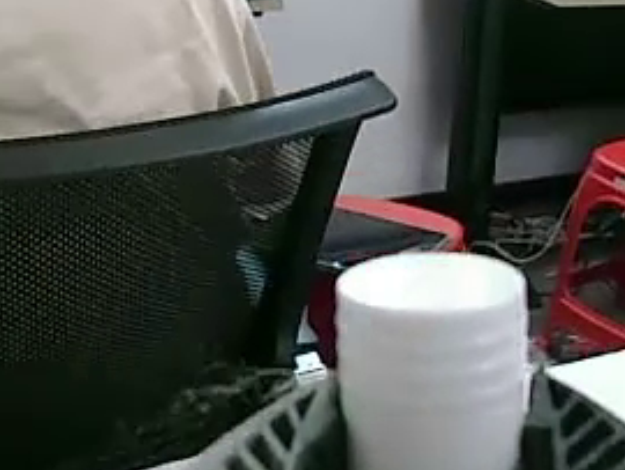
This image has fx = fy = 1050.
<question>Depth estimate for the glue stick at x=434, y=320, please. Measure in cm.</question>
<answer>That's 11.3cm.</answer>
<question>Say the depth of point x=376, y=468. Measure in cm.</question>
<answer>Point x=376, y=468 sits about 11.9cm away.</answer>
<question>Estimate, in the real 3D scene, the distance from point x=376, y=468 to the glue stick at x=434, y=320. Measure in cm.</question>
<answer>Just about 1.9cm.</answer>
